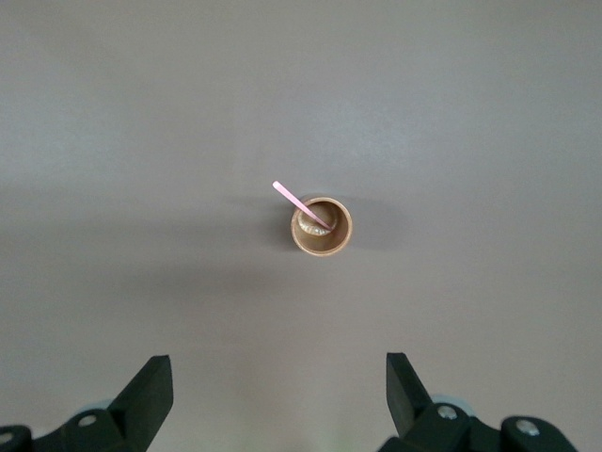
**What's the depth of the spot at pixel (203,99) in this frame? (Unit: inches)**
~23.0 inches

**Find the distance between the orange-brown cup and the camera. (Unit: inches)**
~23.6 inches

**What's the as-the-crow-flies distance from the spot at pixel (130,333) to the spot at pixel (89,237)? (Unit: inches)**
~7.3 inches

**Point to the pale pink chopstick, then give the depth in inches.**
(301,206), 19.2 inches

